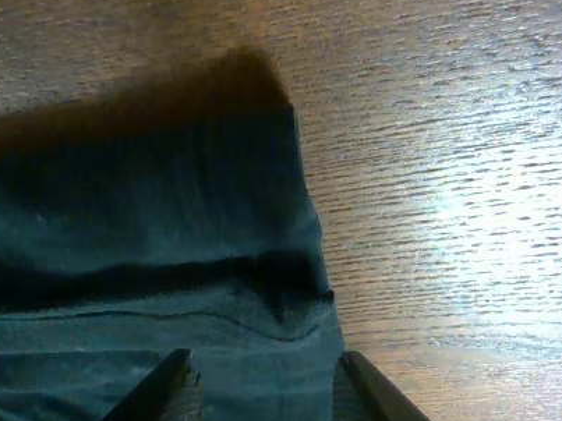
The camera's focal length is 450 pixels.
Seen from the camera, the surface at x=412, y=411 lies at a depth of 0.066 meters.
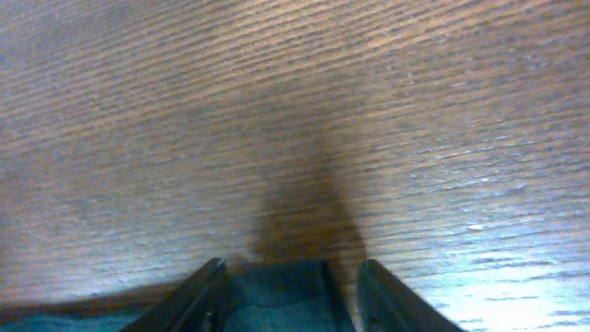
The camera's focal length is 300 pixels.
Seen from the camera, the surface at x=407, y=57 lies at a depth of 0.092 meters.
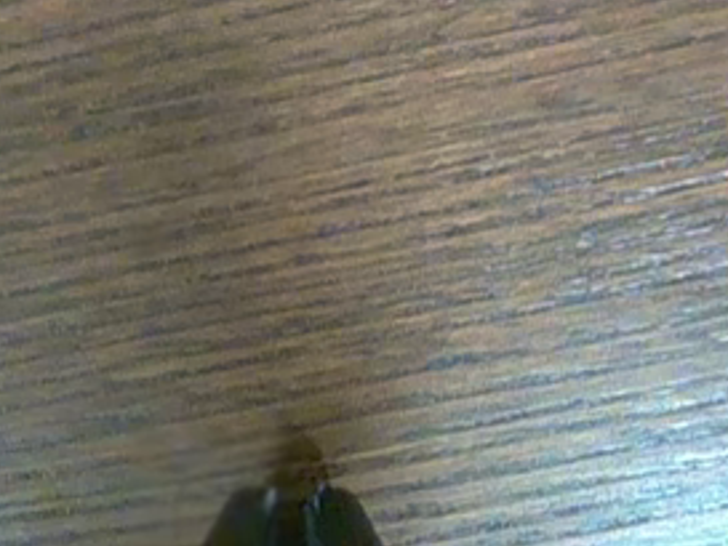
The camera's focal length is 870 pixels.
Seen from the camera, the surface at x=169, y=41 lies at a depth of 0.094 meters.
